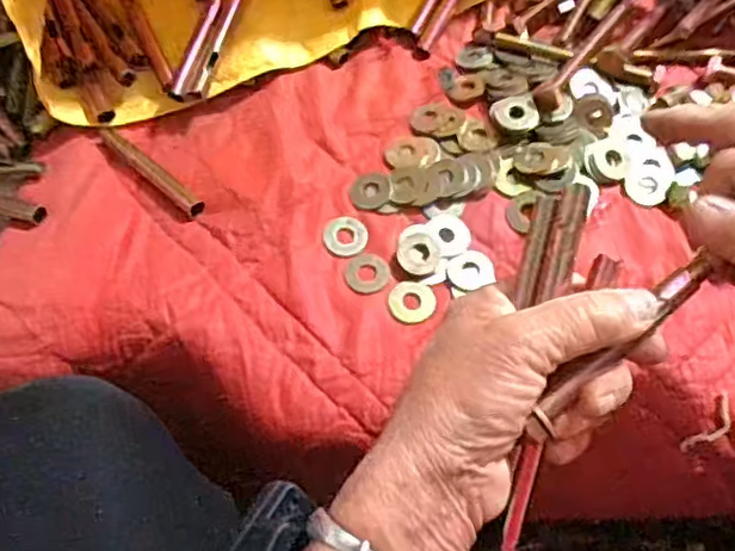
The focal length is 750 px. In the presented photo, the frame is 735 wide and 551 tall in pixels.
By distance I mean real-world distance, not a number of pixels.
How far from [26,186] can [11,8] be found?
0.336 ft

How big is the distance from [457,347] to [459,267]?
0.439 ft

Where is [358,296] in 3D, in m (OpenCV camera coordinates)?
(-0.005, 0.011, 0.402)

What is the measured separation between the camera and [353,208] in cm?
43.0

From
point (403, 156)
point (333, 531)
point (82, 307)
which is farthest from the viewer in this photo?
point (403, 156)

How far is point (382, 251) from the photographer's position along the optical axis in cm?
41.9

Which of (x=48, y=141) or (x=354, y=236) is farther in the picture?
(x=48, y=141)

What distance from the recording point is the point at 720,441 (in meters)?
0.372

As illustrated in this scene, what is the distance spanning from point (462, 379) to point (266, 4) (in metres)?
0.311

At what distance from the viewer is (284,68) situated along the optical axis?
18.59 inches

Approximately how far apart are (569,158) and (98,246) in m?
0.271

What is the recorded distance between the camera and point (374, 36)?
48.0 centimetres

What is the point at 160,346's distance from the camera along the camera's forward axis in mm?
392

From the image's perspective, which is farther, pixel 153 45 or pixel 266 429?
pixel 153 45

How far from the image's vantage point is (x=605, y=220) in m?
0.418

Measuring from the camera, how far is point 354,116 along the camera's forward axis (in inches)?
18.17

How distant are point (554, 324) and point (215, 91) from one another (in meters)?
0.280

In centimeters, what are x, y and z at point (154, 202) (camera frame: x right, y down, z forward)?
(-12.6, -4.3, 44.1)

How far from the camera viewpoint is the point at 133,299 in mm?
397

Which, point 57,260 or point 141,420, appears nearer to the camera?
point 141,420

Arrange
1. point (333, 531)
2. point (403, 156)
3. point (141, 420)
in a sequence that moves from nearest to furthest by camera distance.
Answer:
1. point (333, 531)
2. point (141, 420)
3. point (403, 156)

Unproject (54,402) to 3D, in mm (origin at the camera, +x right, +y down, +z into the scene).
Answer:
(-142, 58, 340)
